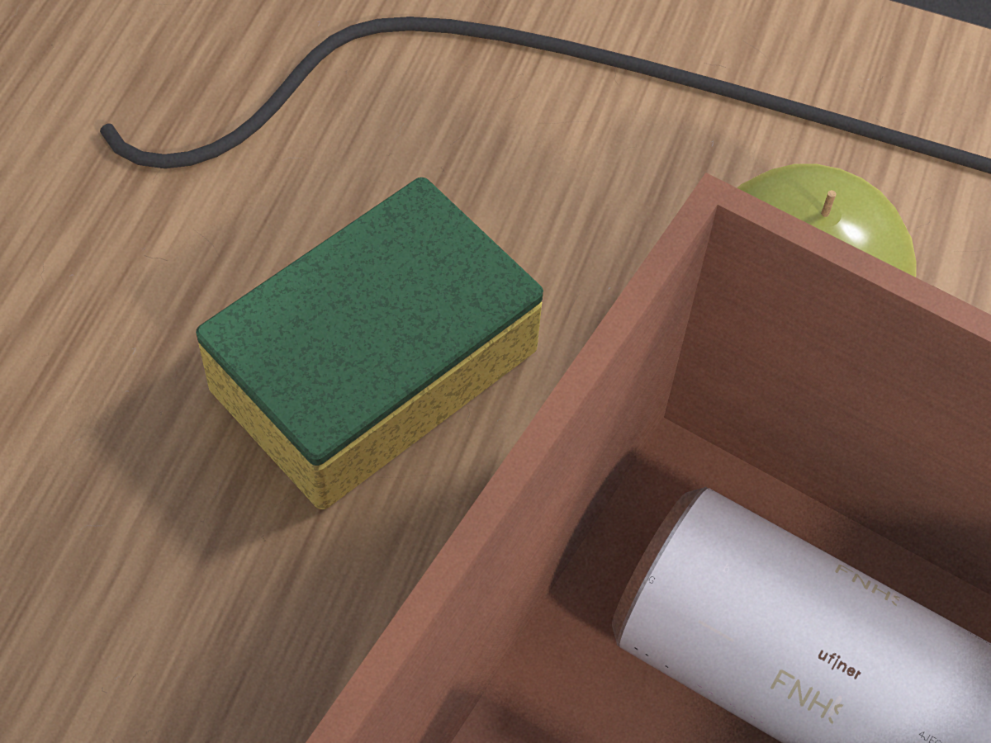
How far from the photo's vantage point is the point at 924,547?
510mm

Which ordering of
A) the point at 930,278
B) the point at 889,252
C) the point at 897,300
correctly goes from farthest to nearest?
the point at 930,278
the point at 889,252
the point at 897,300

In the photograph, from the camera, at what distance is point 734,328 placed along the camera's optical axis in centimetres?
47.6

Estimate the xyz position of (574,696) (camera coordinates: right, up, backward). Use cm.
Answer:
(2.3, -9.6, -48.8)

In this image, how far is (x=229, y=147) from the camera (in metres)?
0.59

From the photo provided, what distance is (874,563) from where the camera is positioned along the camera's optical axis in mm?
514

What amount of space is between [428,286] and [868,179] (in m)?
0.18

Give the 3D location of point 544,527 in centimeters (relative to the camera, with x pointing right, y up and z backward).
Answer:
(1.3, -4.2, -44.4)

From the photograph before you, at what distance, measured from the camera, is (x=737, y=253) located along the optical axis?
448 mm

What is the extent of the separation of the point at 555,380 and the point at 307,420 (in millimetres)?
94

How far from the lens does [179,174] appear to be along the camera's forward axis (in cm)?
58.4

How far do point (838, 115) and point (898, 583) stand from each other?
18.3 centimetres

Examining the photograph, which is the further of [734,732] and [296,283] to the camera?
[296,283]

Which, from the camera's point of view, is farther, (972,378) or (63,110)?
(63,110)

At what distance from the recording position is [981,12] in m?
1.47

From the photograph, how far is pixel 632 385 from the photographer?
17.95 inches

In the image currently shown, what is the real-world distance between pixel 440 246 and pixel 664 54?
0.15 metres

